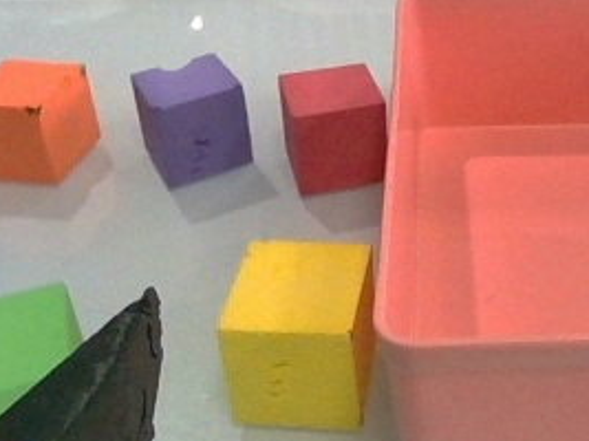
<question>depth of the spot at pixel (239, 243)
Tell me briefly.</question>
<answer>From the lens, the spot at pixel (239, 243) is about 21.6 in away.</answer>
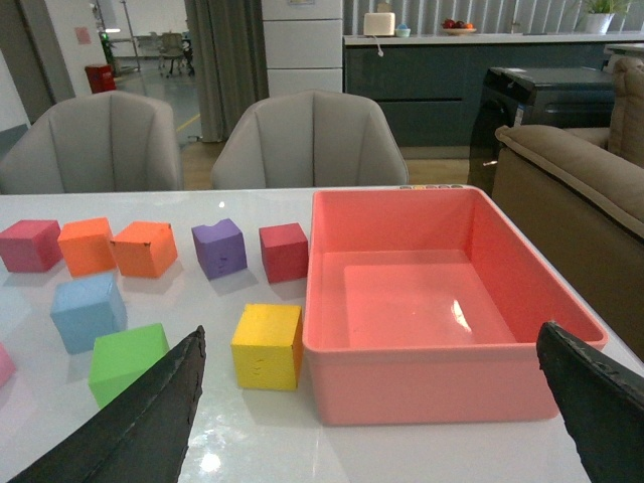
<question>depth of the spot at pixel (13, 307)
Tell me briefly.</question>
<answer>From the lens, the spot at pixel (13, 307) is about 21.1 in away.</answer>
